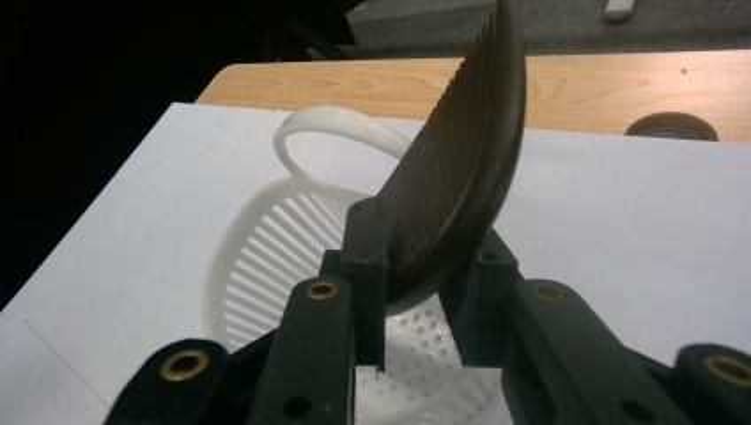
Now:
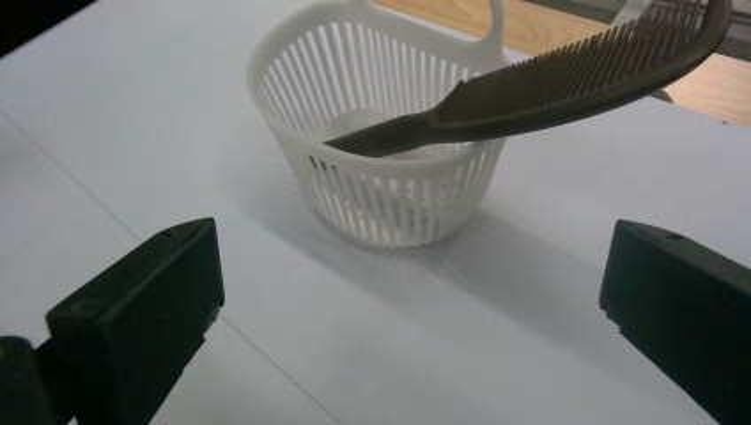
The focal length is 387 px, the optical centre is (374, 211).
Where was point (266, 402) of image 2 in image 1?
out of view
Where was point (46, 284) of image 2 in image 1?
out of view
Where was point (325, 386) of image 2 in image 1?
out of view
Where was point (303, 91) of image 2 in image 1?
[280, 270]
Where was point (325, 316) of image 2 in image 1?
out of view
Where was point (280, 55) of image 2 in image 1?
[241, 254]
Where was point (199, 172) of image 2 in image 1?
hidden
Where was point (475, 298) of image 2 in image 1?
out of view
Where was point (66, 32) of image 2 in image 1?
[81, 230]
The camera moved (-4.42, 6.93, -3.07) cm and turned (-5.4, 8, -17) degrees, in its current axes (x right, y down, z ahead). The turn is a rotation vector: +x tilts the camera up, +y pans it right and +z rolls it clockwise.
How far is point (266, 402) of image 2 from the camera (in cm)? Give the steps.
Match in image 1: out of view, so can't triangulate
Estimated depth ≈ 20.3 cm
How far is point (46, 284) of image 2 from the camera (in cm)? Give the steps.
Match in image 1: out of view, so can't triangulate
Estimated depth ≈ 25.5 cm
